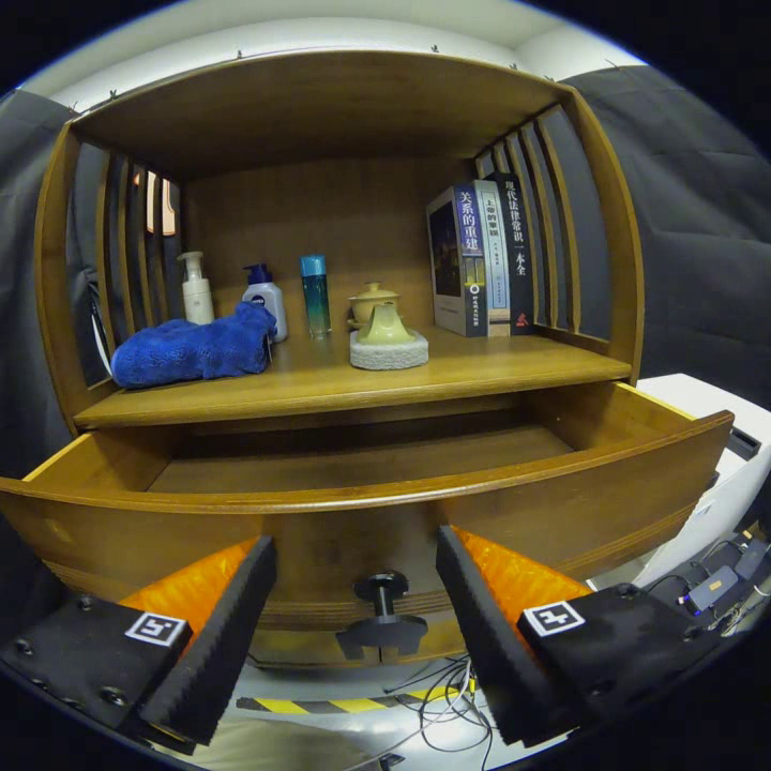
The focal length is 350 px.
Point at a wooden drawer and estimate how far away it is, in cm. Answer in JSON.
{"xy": [563, 469], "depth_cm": 13.4}
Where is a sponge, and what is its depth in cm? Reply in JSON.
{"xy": [382, 354], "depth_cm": 31.8}
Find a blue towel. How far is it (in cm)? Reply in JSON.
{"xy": [178, 351], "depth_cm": 30.6}
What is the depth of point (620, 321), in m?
0.264
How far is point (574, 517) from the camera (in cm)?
14.3
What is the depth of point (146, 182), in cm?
33.7
